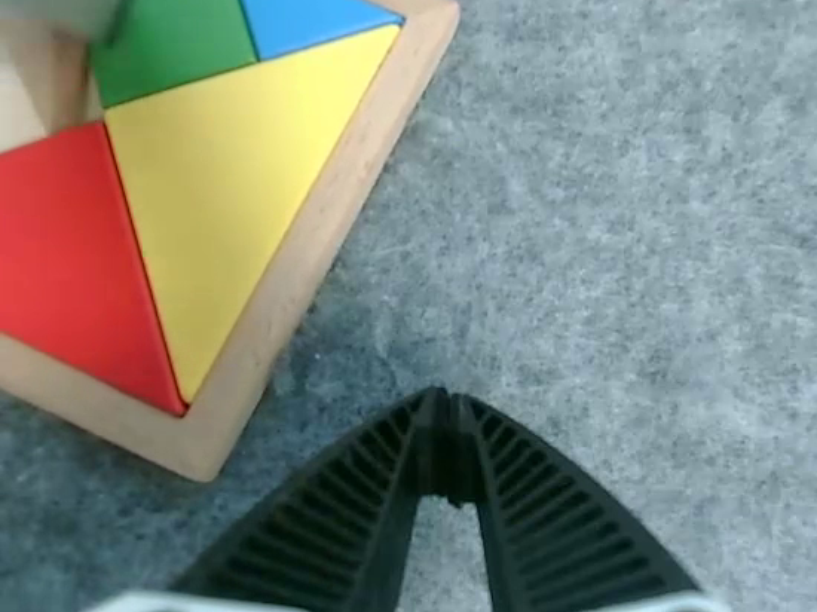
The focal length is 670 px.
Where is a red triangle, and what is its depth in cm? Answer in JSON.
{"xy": [75, 284], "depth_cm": 13.6}
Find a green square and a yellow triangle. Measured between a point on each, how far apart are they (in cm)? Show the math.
Green square: pixel (183, 34), depth: about 15.1 cm
Yellow triangle: pixel (223, 155), depth: about 14.4 cm
Difference across the image: about 3.0 cm
Depth difference = 15.1 - 14.4 = 0.7 cm
Total distance = sqrt(difference across the image^2 + depth difference^2) = sqrt(3.0^2 + 0.7^2) = 3.1 cm
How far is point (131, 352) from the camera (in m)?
0.13
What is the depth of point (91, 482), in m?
0.14
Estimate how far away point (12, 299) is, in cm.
13.5
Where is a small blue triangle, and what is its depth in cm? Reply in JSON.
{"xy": [294, 12], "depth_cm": 15.4}
